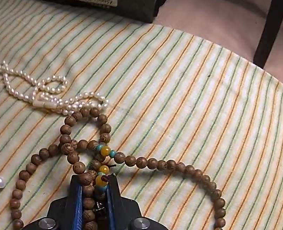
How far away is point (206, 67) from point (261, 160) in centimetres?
8.6

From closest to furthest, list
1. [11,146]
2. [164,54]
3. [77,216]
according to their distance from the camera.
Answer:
[77,216]
[11,146]
[164,54]

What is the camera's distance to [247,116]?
15.8cm

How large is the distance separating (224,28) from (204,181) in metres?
0.168

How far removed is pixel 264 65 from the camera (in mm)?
200

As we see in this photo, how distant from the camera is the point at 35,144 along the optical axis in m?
0.126

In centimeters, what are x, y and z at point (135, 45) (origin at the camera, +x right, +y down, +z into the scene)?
(-0.4, -5.7, 17.5)

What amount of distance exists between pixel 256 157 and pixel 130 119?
0.321 feet

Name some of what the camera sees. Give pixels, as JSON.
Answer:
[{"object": "white pearl necklace", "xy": [41, 92]}, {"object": "brown wooden bead string", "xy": [171, 164]}]

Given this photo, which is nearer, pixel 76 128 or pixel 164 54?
pixel 76 128

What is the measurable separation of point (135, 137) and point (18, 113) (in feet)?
0.272

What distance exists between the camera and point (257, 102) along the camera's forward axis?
166mm

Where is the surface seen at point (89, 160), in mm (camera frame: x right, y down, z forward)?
(-31, 28, 126)

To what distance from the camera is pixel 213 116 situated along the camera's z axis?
153mm

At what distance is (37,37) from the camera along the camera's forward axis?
0.553ft

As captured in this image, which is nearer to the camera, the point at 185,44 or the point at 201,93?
the point at 201,93

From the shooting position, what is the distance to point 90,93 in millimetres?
148

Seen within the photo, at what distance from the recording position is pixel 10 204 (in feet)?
0.339
